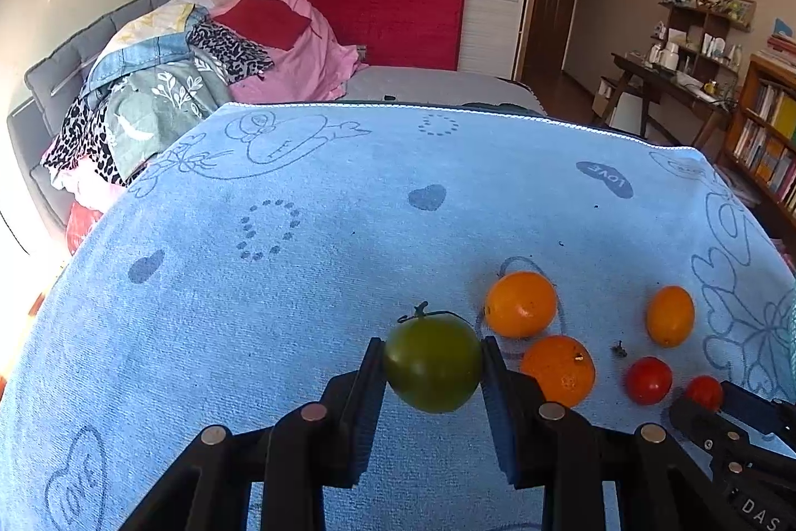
7 cm: is the green tomato wider than that? Answer yes or no.
no
Give the depth of the loose tomato stem relative to the camera. Measure in centimeters. Tell me briefly.
That's 18.6 cm.
Report the point-to-point distance between the desk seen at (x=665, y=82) and the green tomato seen at (x=434, y=368). Measure in centimeters. Tell me briefly.
Close to 212.7 cm.
Can you measure the loose tomato stem seen at (x=620, y=350) to the blue towel seen at (x=303, y=237)? Measure in centimeters. Tell me briefly.
Straight line: 22.4 cm.
